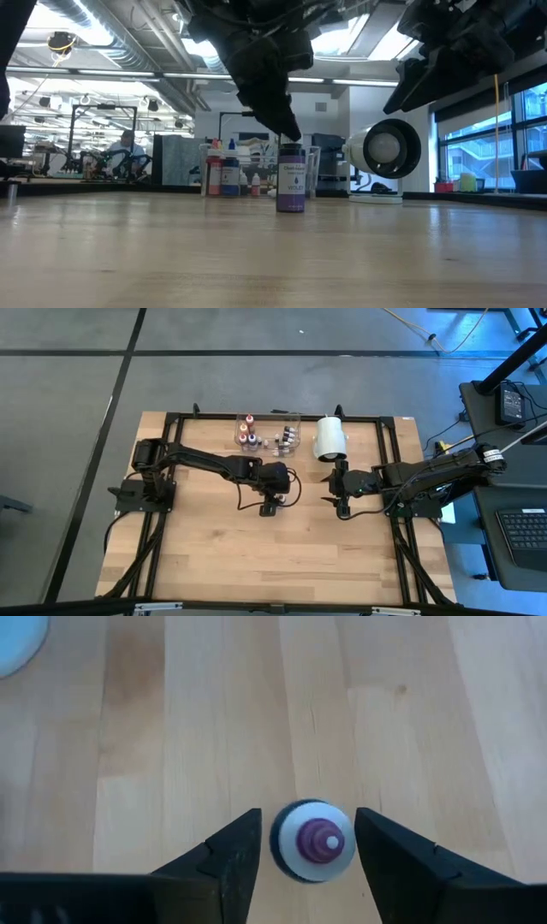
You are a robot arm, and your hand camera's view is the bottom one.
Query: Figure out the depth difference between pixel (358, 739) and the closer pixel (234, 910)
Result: about 14.8cm
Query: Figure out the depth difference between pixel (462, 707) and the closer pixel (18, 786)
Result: about 3.6cm
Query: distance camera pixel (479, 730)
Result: about 22.8cm
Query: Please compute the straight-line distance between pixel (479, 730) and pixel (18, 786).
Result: about 35.7cm
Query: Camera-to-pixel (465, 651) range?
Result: about 24.4cm
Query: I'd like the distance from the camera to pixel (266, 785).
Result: about 20.8cm
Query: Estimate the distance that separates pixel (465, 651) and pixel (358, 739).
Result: about 13.3cm
